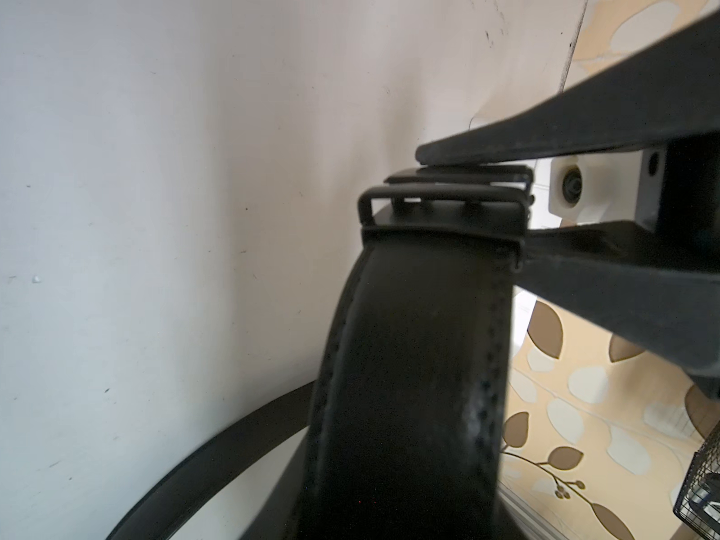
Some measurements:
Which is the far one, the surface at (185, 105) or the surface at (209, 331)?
the surface at (209, 331)

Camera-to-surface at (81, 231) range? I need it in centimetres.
14.0 centimetres

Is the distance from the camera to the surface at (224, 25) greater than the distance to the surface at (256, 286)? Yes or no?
no

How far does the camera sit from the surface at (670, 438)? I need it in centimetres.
48.5 centimetres

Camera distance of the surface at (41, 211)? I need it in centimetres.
12.9 centimetres

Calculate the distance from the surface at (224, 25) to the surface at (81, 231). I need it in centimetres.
11.1 centimetres

